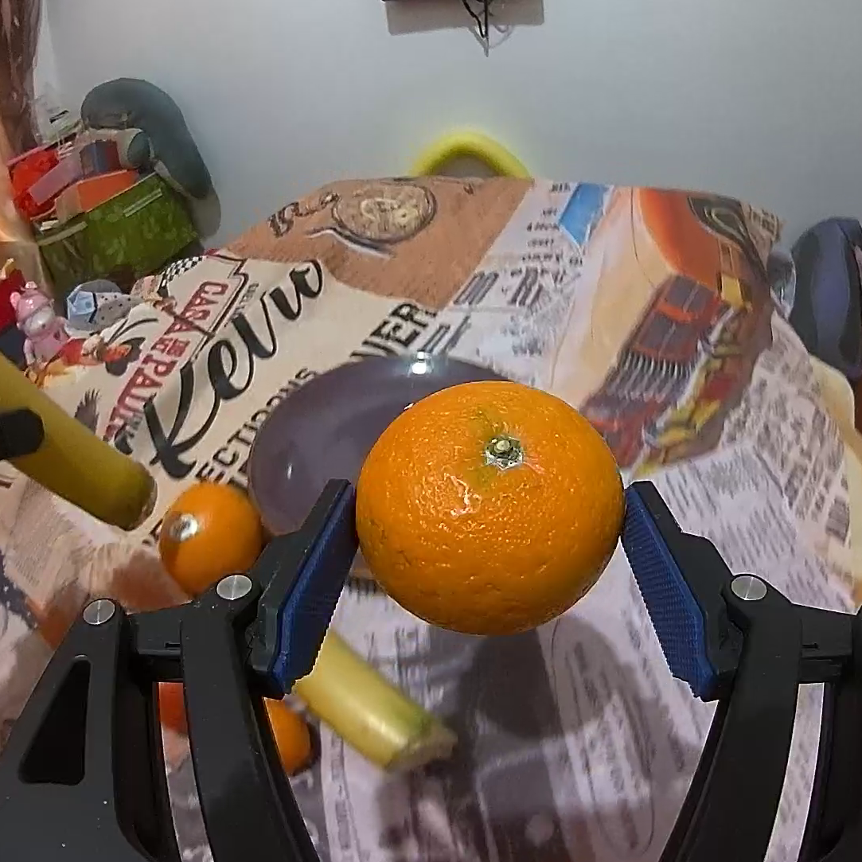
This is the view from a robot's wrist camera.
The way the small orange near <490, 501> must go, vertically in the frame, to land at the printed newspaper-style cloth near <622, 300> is up.
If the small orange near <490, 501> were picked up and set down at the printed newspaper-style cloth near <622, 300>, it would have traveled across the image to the right.
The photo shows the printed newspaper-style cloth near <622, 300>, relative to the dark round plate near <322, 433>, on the right.
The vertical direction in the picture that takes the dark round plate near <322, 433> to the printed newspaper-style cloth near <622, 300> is up.
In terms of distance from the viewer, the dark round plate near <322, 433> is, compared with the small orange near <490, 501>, farther.
